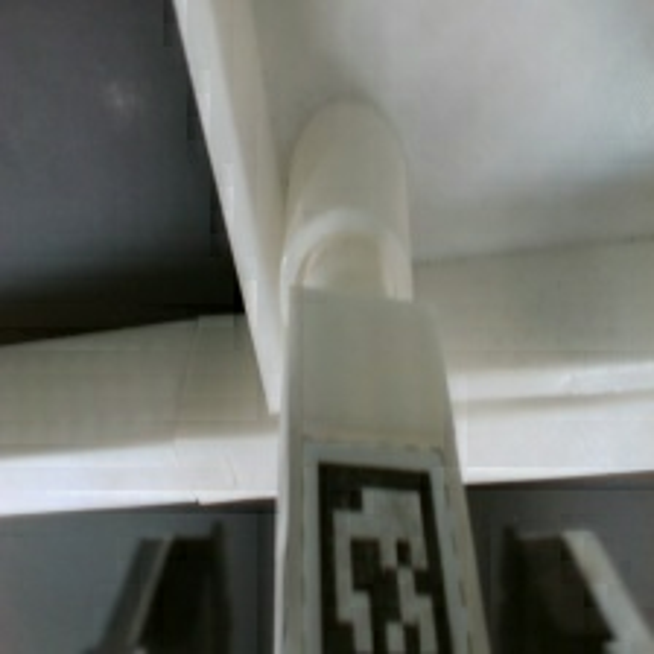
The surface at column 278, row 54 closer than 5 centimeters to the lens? No
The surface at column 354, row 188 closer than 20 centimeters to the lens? Yes
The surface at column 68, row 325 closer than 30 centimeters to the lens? Yes
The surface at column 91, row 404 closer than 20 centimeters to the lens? Yes
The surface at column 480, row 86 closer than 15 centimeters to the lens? Yes
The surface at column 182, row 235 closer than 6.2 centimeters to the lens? No
